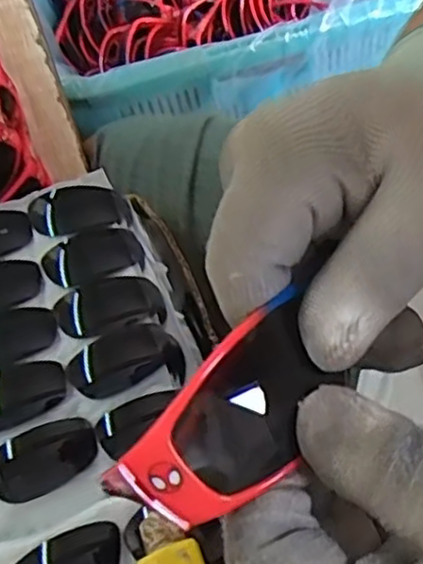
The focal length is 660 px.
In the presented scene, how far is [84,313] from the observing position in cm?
42.3

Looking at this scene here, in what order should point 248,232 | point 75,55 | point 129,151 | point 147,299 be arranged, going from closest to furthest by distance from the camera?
point 248,232 < point 147,299 < point 129,151 < point 75,55

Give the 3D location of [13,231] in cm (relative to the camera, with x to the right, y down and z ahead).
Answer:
(-12.3, -3.4, 44.3)

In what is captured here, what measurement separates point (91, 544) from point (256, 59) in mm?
468

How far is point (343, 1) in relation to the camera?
64.3cm

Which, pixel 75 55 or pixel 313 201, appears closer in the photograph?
pixel 313 201

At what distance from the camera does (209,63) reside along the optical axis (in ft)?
2.104

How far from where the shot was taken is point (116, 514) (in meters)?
0.356

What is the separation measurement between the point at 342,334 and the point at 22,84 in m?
0.493

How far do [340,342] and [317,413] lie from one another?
1.9 cm

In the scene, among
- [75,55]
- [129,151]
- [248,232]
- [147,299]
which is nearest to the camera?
[248,232]

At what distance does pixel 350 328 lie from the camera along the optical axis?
6.84 inches

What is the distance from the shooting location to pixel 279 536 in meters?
0.162

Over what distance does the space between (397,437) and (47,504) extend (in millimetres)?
256

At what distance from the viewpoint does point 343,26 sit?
0.642 m

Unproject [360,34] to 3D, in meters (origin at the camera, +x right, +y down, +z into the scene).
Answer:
(0.159, -0.267, 0.673)

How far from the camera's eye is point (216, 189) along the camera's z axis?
1.582 feet

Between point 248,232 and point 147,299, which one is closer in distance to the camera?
point 248,232

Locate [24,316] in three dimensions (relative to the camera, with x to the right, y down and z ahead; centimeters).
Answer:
(-10.8, 1.9, 41.7)

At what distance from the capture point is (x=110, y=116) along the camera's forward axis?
2.209 feet

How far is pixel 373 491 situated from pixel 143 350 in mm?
269

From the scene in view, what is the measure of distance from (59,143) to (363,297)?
0.448m
